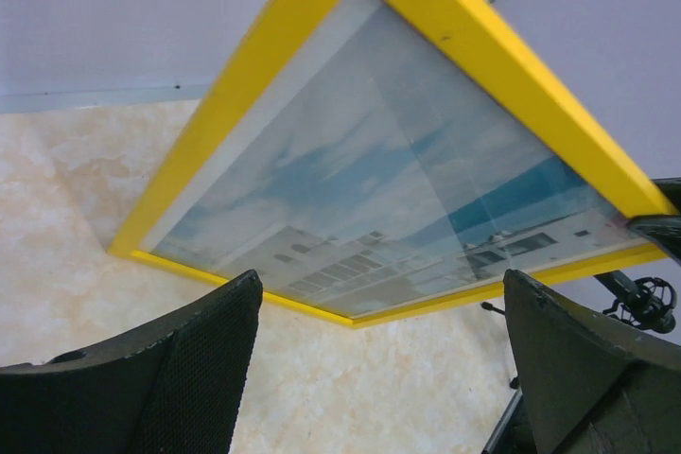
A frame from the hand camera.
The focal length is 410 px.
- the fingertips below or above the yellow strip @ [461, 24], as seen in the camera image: Below.
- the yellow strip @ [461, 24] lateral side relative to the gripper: Right.
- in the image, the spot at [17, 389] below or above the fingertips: Below.
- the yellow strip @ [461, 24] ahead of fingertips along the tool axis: 0.092 metres.
